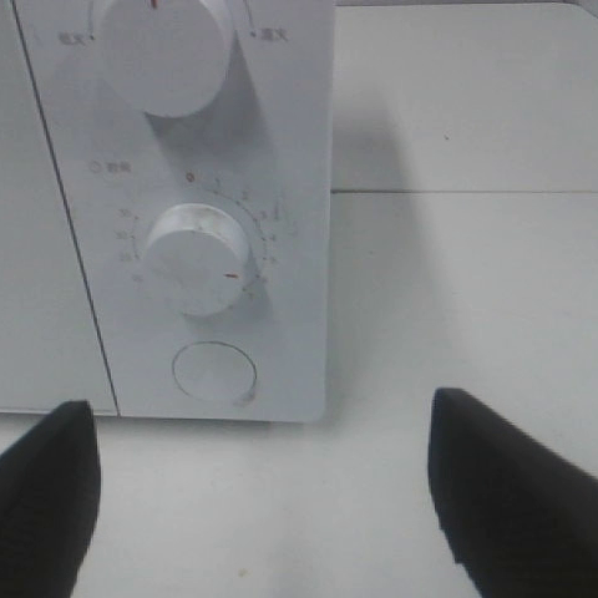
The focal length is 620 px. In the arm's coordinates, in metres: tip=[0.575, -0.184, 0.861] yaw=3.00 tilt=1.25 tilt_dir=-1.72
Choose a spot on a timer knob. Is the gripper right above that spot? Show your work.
Timer knob: at (199, 257)
Where the gripper would land: below the picture
Gap right in the picture ≈ -0.015 m
Gap up in the picture ≈ 0.094 m
Picture right, in the arm's axes = (cos(yaw), sin(yaw)) = (cos(3.00), sin(3.00)) = (-0.990, 0.141)
Picture up, in the arm's axes = (-sin(yaw), cos(yaw)) = (-0.141, -0.990)
Move = gap right × picture right + gap up × picture up = -0.015 × (-0.990, 0.141) + 0.094 × (-0.141, -0.990) = (0.002, -0.095) m
Goal = tip + move = (0.575, -0.184) + (0.002, -0.095) = (0.577, -0.279) m
Distance to move = √(0.002² + (-0.095)²) = 0.095 m
Lined up (within 0.02 m)? 0.095 ≥ 0.02, so no
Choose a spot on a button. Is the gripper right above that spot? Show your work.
Button: at (216, 371)
Where the gripper would land: below the picture
Gap right in the picture ≈ -0.011 m
Gap up in the picture ≈ 0.104 m
Picture right, in the arm's axes = (cos(yaw), sin(yaw)) = (cos(3.00), sin(3.00)) = (-0.990, 0.141)
Picture up, in the arm's axes = (-sin(yaw), cos(yaw)) = (-0.141, -0.990)
Move = gap right × picture right + gap up × picture up = -0.011 × (-0.990, 0.141) + 0.104 × (-0.141, -0.990) = (-0.004, -0.105) m
Goal = tip + move = (0.575, -0.184) + (-0.004, -0.105) = (0.571, -0.289) m
Distance to move = √((-0.004)² + (-0.105)²) = 0.105 m
Lined up (within 0.02 m)? 0.105 ≥ 0.02, so no
